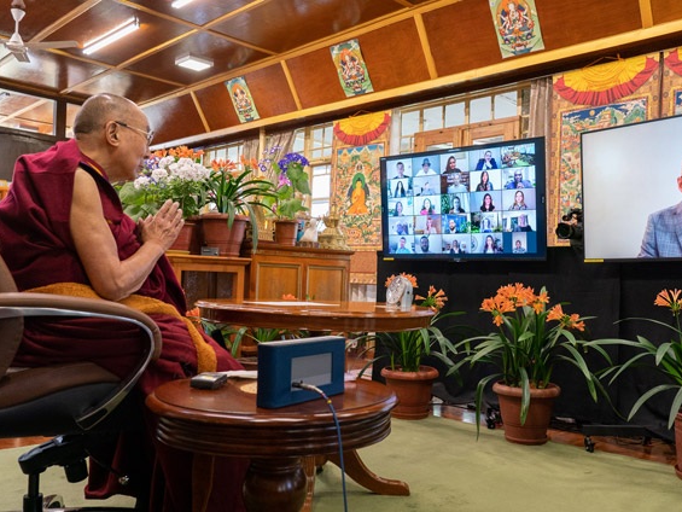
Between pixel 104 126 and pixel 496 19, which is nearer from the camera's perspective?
pixel 104 126

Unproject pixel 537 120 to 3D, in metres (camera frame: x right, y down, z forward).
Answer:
(1.60, -1.10, 4.80)

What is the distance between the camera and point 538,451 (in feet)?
8.94

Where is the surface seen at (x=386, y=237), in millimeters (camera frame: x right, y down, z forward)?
(321, -130, 4153)

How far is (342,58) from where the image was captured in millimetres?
5952

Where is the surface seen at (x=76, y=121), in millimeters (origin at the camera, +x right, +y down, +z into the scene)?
(-679, -347, 1581)

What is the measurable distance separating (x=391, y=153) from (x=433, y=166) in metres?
2.00

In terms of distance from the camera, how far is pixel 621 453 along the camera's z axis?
106 inches

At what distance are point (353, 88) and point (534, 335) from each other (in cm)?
385

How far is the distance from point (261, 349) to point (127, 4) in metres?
5.39

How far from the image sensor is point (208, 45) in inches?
250

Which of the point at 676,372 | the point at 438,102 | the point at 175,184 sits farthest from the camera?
the point at 438,102

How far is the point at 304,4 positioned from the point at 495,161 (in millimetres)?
2634

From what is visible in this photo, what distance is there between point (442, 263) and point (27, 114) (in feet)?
25.7

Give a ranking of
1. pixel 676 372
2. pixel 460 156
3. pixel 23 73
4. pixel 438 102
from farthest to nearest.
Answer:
pixel 23 73 → pixel 438 102 → pixel 460 156 → pixel 676 372

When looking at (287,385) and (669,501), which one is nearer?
(287,385)

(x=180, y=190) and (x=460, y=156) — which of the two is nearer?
(x=180, y=190)

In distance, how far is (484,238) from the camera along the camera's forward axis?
11.9 feet

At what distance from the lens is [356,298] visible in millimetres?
6285

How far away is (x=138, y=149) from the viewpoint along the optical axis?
1.61 metres

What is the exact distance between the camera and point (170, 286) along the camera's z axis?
1.72 metres

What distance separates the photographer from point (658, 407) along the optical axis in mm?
2839

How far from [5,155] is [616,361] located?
8.87m
